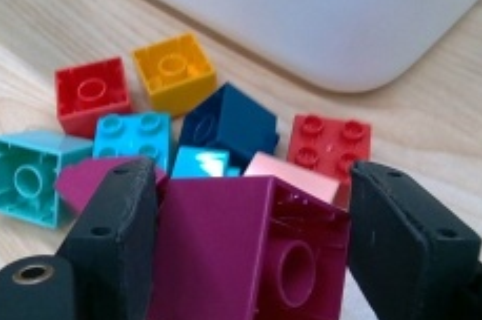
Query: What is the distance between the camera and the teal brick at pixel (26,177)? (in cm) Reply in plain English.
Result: Looking through the camera, the teal brick at pixel (26,177) is about 18.7 centimeters away.
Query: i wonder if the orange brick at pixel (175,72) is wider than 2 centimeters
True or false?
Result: true
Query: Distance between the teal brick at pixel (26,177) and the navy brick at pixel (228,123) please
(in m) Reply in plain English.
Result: The distance from the teal brick at pixel (26,177) to the navy brick at pixel (228,123) is 0.086 meters.
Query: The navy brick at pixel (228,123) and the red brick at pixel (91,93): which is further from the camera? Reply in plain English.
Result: Of the navy brick at pixel (228,123) and the red brick at pixel (91,93), the one sitting further away is the red brick.
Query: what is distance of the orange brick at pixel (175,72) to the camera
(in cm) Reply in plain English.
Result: The range from the camera to the orange brick at pixel (175,72) is 20.8 centimeters.
